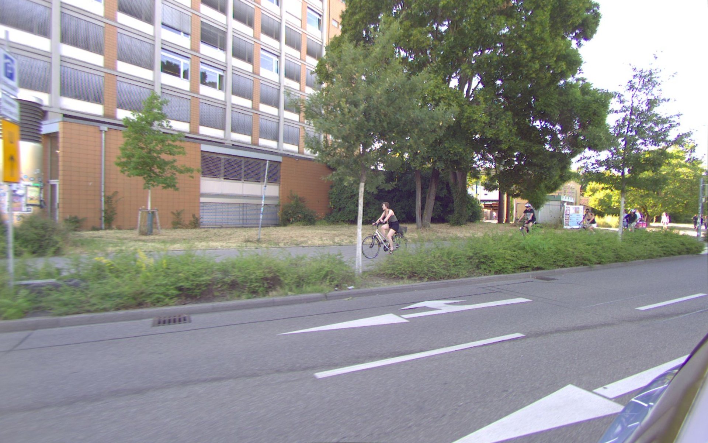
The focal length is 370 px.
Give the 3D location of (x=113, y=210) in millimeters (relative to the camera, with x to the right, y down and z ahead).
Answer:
(-11473, -298, 17828)

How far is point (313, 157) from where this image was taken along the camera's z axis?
8.80 m

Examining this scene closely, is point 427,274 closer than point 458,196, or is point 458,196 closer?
point 427,274

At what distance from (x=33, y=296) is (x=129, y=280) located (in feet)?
4.17

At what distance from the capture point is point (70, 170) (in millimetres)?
16578

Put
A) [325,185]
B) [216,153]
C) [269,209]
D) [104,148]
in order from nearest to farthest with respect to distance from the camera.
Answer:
[104,148], [216,153], [269,209], [325,185]

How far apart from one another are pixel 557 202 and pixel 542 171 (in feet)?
40.0

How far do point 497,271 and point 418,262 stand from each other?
2496mm

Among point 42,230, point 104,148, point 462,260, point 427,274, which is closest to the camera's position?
point 427,274

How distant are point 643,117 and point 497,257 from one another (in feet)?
29.2

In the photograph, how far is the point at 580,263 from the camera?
11175 millimetres

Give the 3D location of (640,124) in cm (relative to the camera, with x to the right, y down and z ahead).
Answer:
(1050, -320, 1318)

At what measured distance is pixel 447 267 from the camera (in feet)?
28.6

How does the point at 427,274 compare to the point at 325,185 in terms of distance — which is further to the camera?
the point at 325,185

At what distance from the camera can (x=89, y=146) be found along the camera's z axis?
17.0 metres

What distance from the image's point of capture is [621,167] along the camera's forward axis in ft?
46.0

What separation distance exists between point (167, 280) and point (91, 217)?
14.4 metres

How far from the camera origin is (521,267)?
383 inches

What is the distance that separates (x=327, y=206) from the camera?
28719mm

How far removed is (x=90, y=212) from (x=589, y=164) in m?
21.8

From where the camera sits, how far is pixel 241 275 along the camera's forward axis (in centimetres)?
681

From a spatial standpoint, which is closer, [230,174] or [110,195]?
[110,195]

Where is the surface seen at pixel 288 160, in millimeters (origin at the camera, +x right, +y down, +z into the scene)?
(-4274, -3879, 25755)
